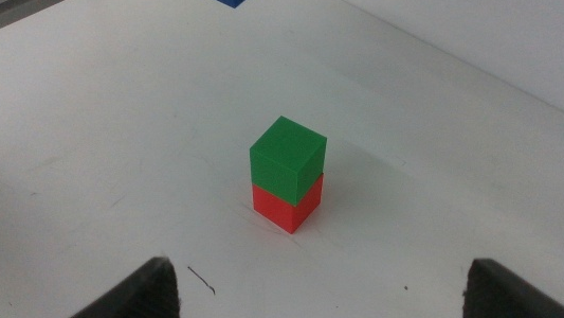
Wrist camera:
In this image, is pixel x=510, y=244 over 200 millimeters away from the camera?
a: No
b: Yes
b
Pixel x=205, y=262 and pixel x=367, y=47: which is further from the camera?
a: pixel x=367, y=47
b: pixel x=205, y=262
a
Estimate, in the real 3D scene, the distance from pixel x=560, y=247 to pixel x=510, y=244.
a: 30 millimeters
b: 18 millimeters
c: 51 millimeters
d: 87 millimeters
c
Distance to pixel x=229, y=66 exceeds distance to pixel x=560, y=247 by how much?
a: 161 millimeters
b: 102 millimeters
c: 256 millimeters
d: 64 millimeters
a
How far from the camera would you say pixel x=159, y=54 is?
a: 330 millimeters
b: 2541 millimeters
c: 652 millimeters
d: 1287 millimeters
c
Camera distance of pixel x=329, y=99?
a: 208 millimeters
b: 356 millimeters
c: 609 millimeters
c
